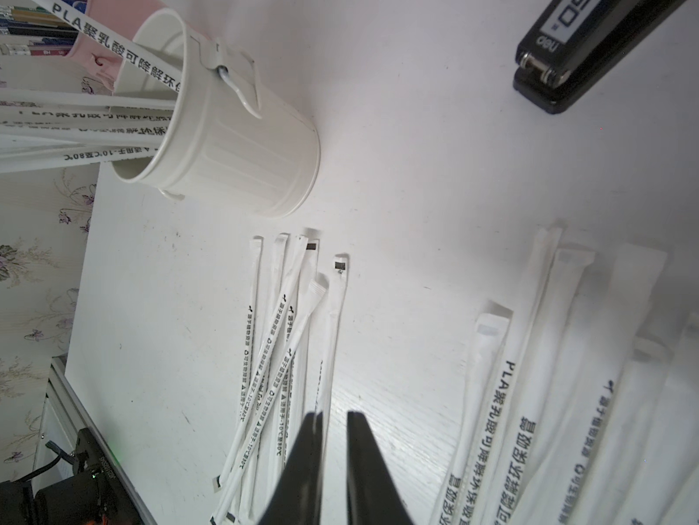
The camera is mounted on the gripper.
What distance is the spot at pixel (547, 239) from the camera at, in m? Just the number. 0.159
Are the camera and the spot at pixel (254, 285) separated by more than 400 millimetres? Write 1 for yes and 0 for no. 0
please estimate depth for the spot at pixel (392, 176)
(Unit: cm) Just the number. 20.6
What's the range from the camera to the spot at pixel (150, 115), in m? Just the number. 0.191
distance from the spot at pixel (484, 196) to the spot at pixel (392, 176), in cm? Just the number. 6.0
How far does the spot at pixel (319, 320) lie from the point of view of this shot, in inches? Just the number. 9.0
